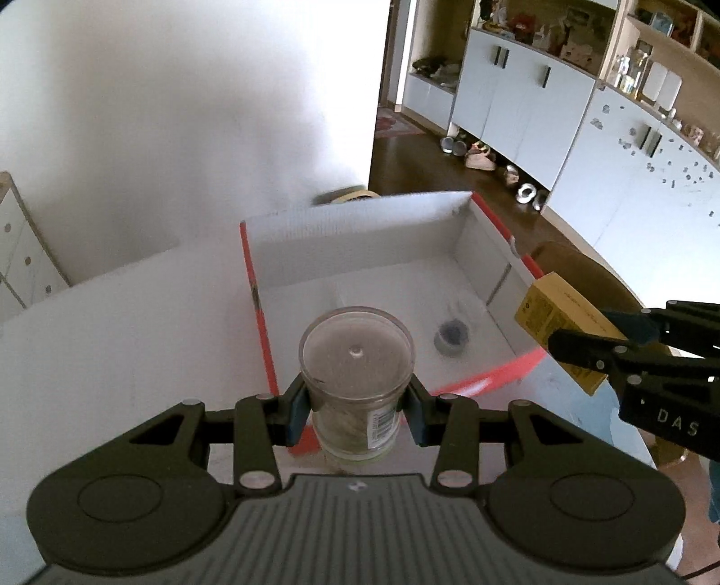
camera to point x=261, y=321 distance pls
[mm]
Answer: ~239 mm.
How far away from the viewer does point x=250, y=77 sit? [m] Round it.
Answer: ~0.77 m.
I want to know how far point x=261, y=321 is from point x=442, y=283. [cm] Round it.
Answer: ~25 cm.
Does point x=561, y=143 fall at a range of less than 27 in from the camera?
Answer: No.
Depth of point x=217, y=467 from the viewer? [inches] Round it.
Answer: ~10 in.
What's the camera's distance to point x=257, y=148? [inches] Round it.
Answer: ~38 in.
